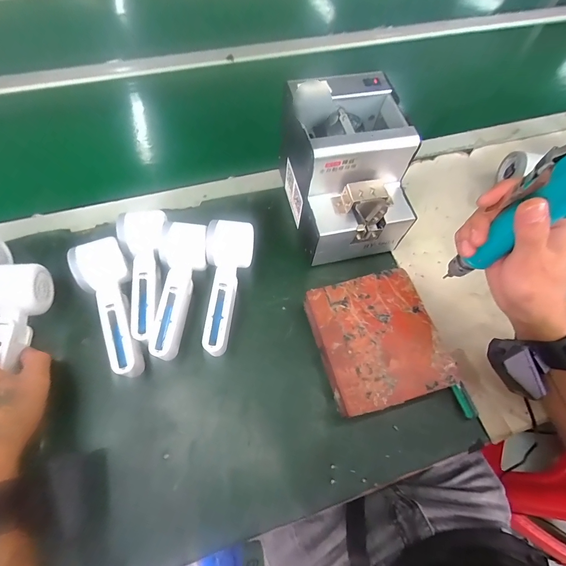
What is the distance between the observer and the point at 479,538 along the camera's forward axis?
39.5cm

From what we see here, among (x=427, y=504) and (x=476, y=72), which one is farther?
(x=476, y=72)

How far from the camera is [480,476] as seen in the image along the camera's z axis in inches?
18.27

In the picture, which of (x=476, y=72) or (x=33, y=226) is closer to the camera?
(x=33, y=226)

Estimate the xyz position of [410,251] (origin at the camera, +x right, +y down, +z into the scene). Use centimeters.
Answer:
(18.0, -4.4, 45.1)

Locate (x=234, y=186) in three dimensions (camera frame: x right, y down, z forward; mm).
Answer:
(-75, -150, 498)

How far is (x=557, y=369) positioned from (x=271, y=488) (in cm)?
31.1

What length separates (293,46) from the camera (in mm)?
647

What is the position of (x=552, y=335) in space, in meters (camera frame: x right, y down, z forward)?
(0.255, 0.050, 0.303)

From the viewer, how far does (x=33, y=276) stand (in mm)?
354

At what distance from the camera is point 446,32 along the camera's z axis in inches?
28.44

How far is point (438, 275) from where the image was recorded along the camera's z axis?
0.435 metres

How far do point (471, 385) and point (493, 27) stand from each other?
0.878 metres

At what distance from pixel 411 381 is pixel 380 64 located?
80.5 centimetres

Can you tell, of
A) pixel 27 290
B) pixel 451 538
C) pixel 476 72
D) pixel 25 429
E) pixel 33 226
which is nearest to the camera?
pixel 25 429

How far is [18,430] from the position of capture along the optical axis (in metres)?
0.271

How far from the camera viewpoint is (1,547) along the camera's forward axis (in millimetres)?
223

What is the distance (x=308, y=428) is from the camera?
0.350 meters

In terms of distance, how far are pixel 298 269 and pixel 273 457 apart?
227mm

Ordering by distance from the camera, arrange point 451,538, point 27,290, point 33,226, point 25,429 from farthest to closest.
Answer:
1. point 33,226
2. point 451,538
3. point 27,290
4. point 25,429

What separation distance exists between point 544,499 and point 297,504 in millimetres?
723

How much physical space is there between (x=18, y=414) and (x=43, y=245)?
0.754 ft

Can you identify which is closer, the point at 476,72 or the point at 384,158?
the point at 384,158
